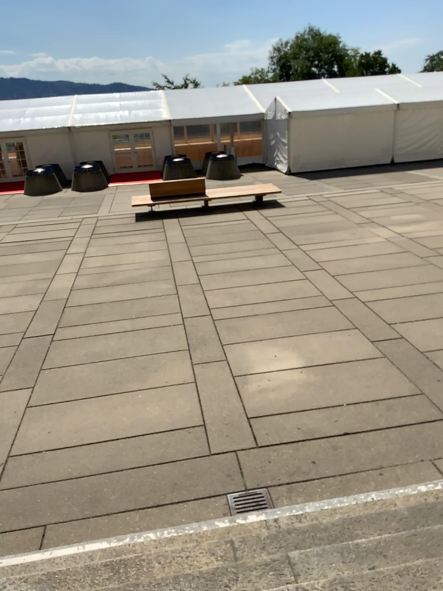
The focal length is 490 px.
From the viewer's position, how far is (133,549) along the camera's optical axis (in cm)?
291

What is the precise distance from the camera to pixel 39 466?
395 centimetres

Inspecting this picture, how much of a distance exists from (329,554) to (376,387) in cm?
230

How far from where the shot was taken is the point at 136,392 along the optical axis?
16.2ft

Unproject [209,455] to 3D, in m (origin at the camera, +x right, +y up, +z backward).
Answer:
(-0.09, -1.35, -3.96)

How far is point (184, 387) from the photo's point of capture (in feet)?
16.3

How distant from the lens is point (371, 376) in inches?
189

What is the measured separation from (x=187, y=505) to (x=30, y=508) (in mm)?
1144

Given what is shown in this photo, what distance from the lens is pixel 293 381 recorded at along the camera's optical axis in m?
4.90

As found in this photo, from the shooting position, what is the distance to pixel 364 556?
2.45 m

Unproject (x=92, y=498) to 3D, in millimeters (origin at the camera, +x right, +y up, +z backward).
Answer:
(-953, -1558, -3619)

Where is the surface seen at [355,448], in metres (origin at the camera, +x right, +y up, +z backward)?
(1.09, -1.28, -3.92)

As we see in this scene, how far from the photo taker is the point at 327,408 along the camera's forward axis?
14.6 feet

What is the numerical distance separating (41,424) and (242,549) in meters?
2.52

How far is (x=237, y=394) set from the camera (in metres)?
4.76

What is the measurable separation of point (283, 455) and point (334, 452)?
1.33 ft
